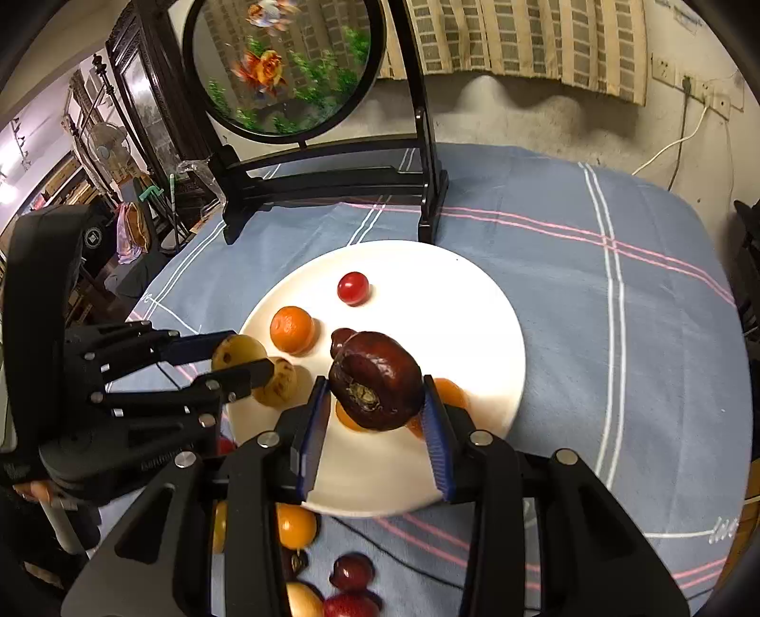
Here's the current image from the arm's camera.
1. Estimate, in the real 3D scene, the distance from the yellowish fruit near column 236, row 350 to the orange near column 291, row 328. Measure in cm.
I'd say 9.1 centimetres.
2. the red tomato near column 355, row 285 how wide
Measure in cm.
Something like 3.1 centimetres.
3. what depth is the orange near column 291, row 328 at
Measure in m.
Depth: 0.252 metres.
